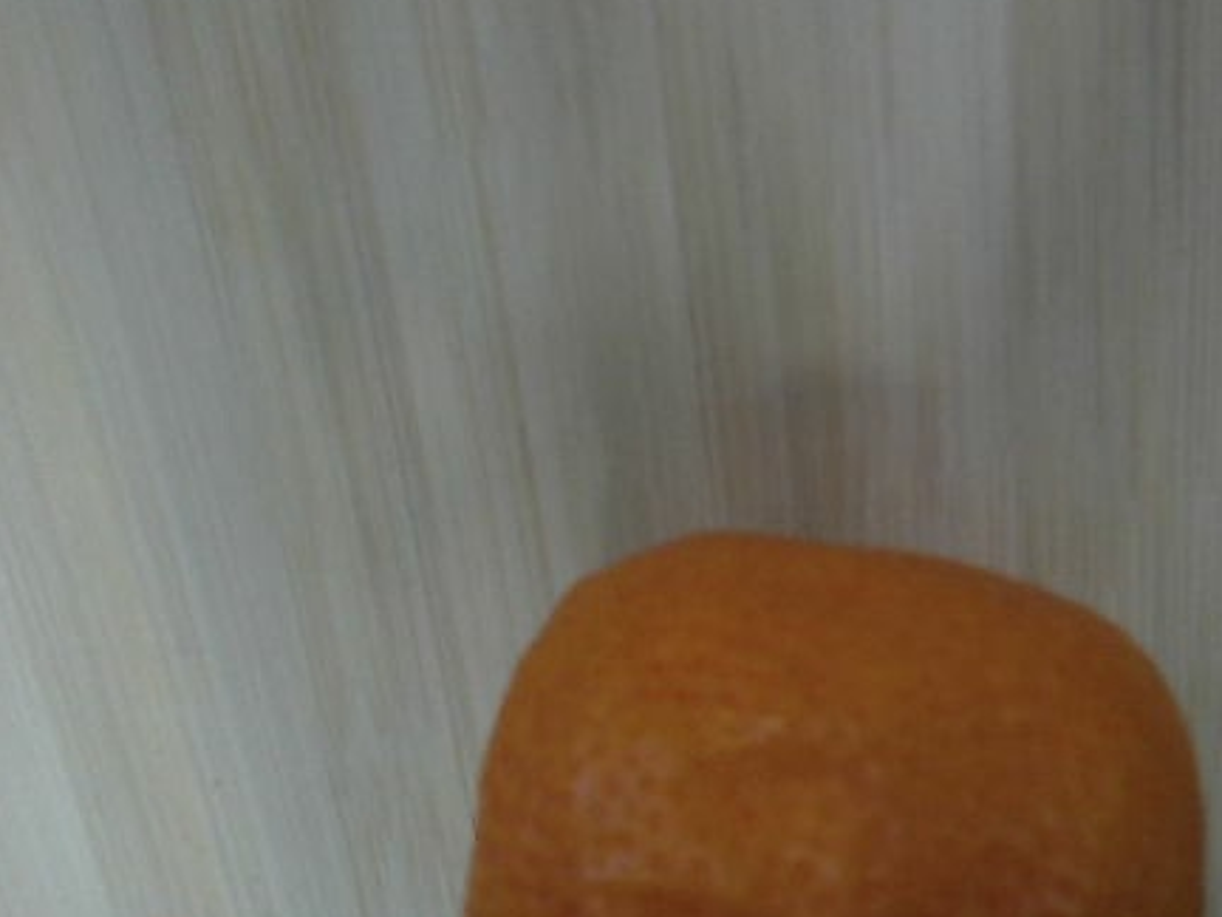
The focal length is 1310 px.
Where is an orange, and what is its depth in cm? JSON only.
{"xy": [838, 853], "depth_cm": 11.9}
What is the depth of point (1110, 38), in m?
0.146
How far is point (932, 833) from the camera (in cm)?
12.1
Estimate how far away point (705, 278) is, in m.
0.159
